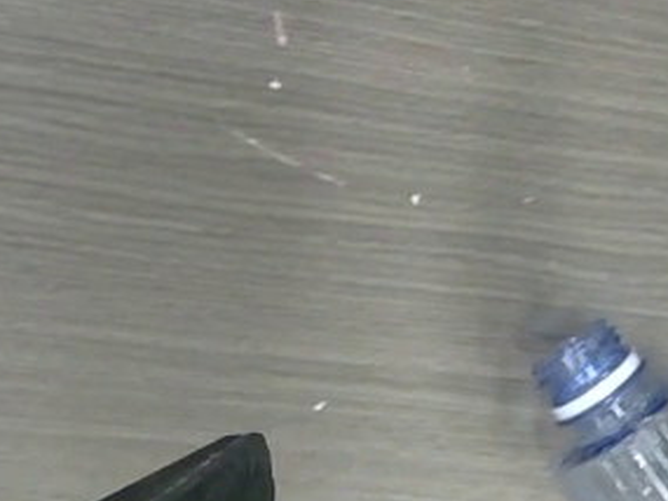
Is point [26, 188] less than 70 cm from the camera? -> Yes.
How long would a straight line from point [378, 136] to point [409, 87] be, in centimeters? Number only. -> 1.9
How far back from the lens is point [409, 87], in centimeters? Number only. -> 33.5
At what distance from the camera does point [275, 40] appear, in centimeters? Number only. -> 33.7
